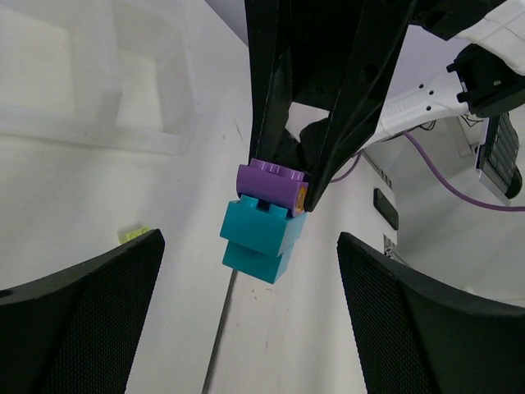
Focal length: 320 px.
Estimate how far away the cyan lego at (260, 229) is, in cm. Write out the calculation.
Physical size: about 2.0 cm
Opposite edges: (255, 250), (267, 209)
Size in the image = sqrt((267 - 255)^2 + (250 - 209)^2) = 43 px
Distance from the camera = focal length * physical size / size in the image = 320 * 2.0 / 43 = 14.9 cm
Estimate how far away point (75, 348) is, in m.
0.082
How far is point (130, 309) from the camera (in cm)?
11.6
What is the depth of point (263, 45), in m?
0.160
